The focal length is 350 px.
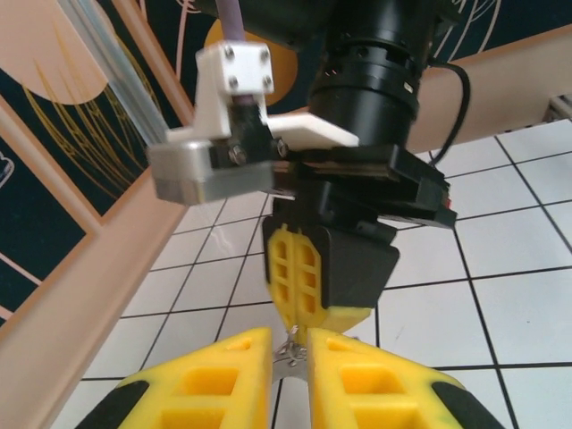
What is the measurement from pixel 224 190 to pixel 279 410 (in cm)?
29.0

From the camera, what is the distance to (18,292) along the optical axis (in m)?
0.47

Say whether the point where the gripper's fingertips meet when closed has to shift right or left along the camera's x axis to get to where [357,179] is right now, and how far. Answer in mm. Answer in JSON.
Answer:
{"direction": "right", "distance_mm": 33}

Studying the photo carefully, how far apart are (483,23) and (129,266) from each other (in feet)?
2.36

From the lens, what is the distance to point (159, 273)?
612mm

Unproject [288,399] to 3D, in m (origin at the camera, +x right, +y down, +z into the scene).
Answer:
(0.004, 0.180, 0.344)

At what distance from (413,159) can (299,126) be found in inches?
1.91

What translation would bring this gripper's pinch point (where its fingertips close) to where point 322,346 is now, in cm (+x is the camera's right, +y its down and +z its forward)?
(0.7, -0.5, -1.5)

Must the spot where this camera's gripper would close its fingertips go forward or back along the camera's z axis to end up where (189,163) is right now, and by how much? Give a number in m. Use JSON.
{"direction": "forward", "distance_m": 0.027}

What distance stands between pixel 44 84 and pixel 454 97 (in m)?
0.69

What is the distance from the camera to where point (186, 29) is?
0.64m

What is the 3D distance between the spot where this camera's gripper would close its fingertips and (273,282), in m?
0.10

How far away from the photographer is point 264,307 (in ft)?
1.49

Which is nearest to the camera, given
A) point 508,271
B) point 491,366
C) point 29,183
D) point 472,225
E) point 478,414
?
point 478,414

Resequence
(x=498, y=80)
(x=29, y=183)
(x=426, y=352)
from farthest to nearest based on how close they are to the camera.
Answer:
(x=498, y=80) → (x=29, y=183) → (x=426, y=352)

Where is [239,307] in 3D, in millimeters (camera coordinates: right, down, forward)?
(-60, 122, 471)

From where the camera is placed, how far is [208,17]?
61.5 cm

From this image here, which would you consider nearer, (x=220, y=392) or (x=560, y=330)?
(x=220, y=392)

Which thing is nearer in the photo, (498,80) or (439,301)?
(439,301)

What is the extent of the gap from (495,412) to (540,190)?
29.3cm

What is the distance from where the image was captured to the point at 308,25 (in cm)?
17.1

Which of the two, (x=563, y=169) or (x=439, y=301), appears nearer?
(x=439, y=301)

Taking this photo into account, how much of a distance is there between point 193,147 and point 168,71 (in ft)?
2.15

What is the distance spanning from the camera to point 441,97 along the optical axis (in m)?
0.63

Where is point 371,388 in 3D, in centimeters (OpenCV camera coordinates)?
(1.8, 3.6, 7.3)

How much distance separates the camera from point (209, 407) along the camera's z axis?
59 millimetres

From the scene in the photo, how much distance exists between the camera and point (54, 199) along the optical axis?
0.54 meters
